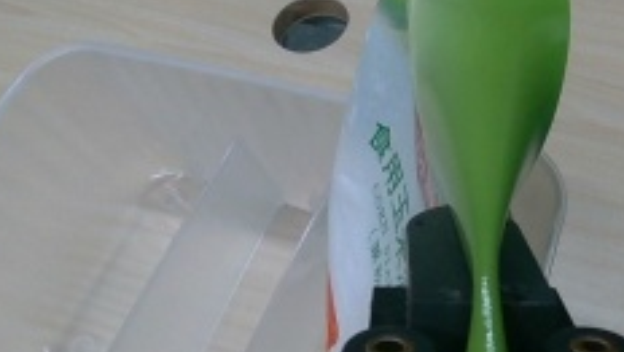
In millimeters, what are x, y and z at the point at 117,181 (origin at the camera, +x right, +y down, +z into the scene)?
(-102, 4, 333)

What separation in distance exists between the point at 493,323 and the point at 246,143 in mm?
213

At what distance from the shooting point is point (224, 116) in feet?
0.904

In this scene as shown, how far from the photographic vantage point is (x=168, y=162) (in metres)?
0.338

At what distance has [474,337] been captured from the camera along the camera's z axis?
7.5cm

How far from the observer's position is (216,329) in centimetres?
29.1

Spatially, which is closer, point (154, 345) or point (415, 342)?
point (415, 342)

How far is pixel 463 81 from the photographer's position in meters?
0.098

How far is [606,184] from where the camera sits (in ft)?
0.919

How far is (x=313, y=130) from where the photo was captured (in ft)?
0.825

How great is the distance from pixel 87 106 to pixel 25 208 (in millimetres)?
55

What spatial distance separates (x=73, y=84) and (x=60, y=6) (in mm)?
199

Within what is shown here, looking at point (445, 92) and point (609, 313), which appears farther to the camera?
point (609, 313)

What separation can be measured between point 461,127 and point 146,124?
24.3 centimetres

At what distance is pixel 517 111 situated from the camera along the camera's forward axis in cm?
9.4

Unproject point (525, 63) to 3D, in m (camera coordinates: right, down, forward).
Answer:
(0.036, -0.019, 0.096)

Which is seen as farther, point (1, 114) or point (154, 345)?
point (1, 114)

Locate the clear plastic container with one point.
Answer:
(90, 248)
